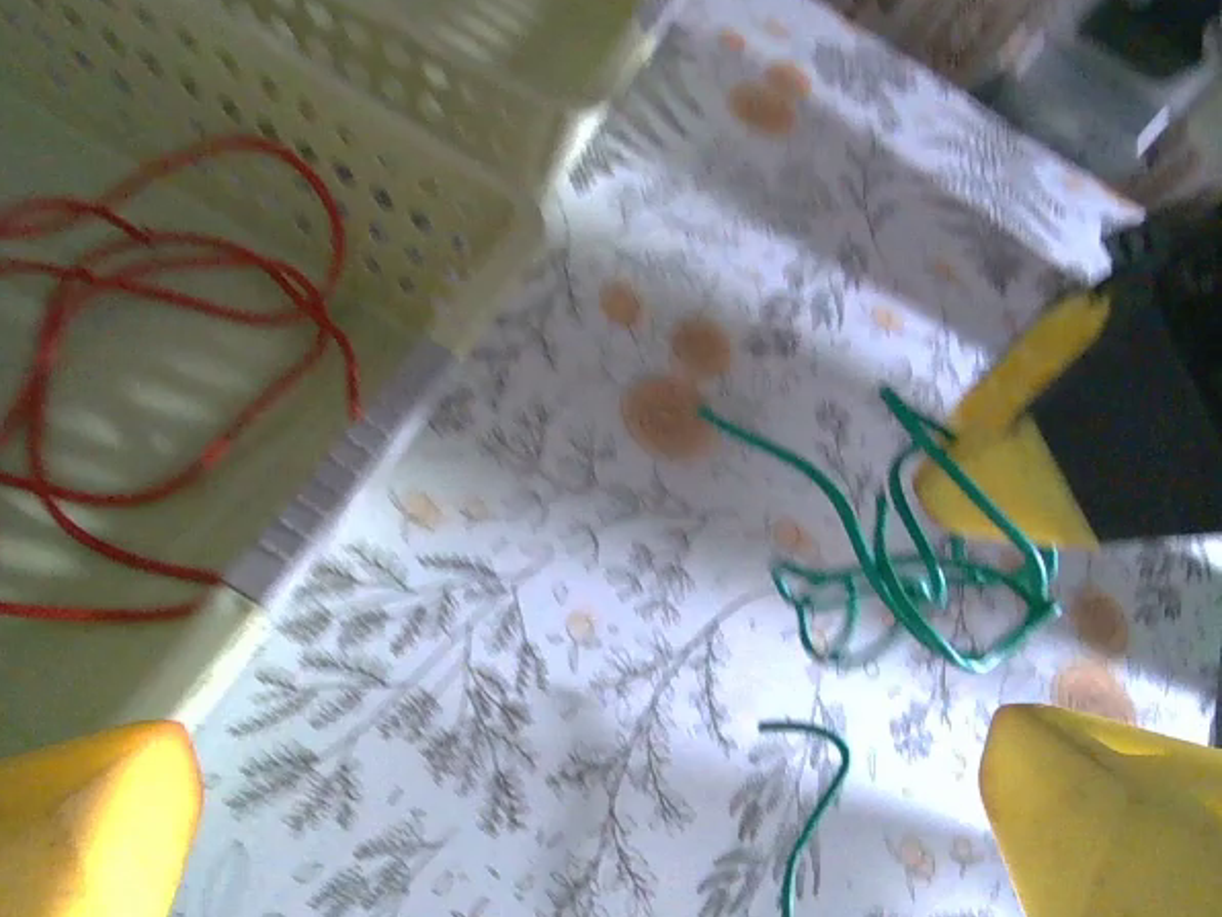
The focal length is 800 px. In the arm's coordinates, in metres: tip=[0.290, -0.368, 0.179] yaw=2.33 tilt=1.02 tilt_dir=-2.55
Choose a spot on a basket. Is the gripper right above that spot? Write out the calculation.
Basket: pixel (58, 76)
Spot straight below the gripper: (441, 868)
Gap right in the picture ≈ -0.163 m
Gap up in the picture ≈ 0.250 m
Picture right, in the arm's axes = (cos(yaw), sin(yaw)) = (cos(2.33), sin(2.33)) = (-0.688, 0.725)
Picture up, in the arm's axes = (-sin(yaw), cos(yaw)) = (-0.725, -0.688)
Move = gap right * picture right + gap up * picture up = -0.163 * (-0.688, 0.725) + 0.250 * (-0.725, -0.688) = (-0.069, -0.290) m
New position = tip + move = (0.290, -0.368) + (-0.069, -0.290) = (0.221, -0.658) m
Distance to move = sqrt((-0.069)^2 + (-0.290)^2) = 0.298 m
Lined up (within 0.02 m)? 0.298 >= 0.02, so no
